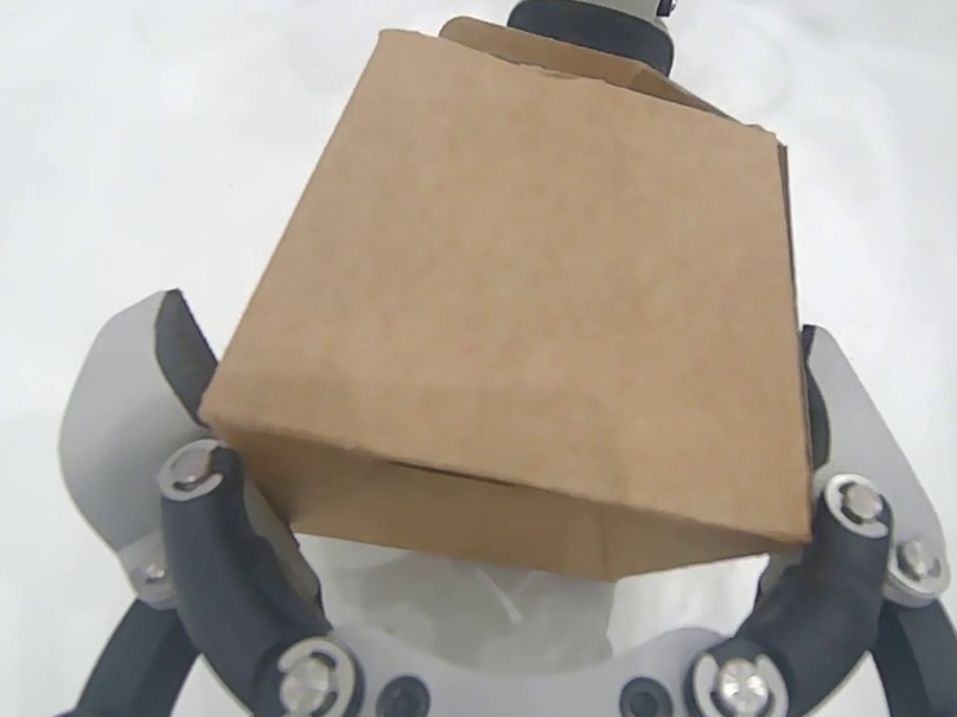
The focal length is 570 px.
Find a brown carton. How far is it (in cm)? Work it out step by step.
Position in the image: (516, 333)
Opposite edges: (273, 257), (797, 344)
Size in the image = sqrt((797 - 273)^2 + (344 - 257)^2) = 531 px
Actual size ≈ 8.1 cm
Depth = focal length * actual size / size in the image = 570 * 8.1 / 531 = 8.7 cm
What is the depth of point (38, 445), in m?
0.135
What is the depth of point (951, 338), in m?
0.202
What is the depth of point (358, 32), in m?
0.212
